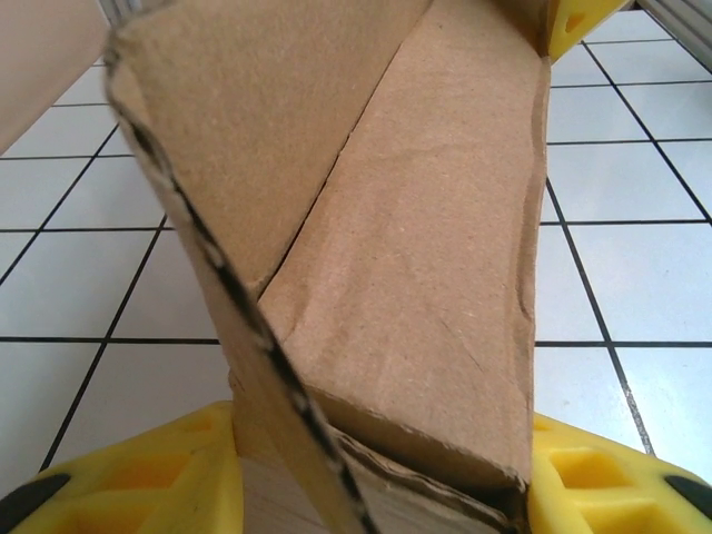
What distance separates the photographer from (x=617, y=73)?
449 mm

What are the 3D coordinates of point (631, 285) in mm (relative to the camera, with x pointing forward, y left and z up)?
(272, -173, -10)

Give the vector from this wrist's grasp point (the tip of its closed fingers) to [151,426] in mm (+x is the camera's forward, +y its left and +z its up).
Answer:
(140, 109, -50)

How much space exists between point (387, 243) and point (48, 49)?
0.621m

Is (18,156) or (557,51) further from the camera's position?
(18,156)

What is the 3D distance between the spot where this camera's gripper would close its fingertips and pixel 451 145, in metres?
0.070

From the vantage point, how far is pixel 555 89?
1.431 feet

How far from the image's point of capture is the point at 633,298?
266 millimetres

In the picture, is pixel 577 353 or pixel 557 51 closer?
pixel 557 51

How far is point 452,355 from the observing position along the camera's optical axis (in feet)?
0.232

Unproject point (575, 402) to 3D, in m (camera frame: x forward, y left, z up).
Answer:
(0.227, -0.115, -0.069)

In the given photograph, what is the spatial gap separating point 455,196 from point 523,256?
0.020 metres

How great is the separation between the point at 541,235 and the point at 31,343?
342 millimetres

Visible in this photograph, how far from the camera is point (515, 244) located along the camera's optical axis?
0.089m

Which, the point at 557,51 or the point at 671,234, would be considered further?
the point at 671,234

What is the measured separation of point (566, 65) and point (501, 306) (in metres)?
0.494

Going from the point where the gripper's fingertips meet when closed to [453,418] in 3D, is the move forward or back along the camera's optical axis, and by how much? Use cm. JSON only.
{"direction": "back", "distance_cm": 3.0}

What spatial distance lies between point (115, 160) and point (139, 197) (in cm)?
6.9

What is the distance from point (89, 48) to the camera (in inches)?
22.69

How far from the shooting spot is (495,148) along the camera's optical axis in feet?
0.359

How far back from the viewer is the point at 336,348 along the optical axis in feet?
0.229

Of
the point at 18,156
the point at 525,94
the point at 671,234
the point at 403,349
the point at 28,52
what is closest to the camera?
the point at 403,349

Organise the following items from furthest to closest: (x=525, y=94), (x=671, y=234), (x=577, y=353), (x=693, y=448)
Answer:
(x=671, y=234) → (x=577, y=353) → (x=693, y=448) → (x=525, y=94)

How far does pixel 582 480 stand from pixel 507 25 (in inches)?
5.59

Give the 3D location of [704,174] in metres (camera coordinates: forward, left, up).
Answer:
(0.336, -0.270, 0.074)

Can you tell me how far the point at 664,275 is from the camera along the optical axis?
10.85 inches

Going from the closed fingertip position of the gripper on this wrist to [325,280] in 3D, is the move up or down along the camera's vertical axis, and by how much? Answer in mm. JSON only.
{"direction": "up", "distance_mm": 32}
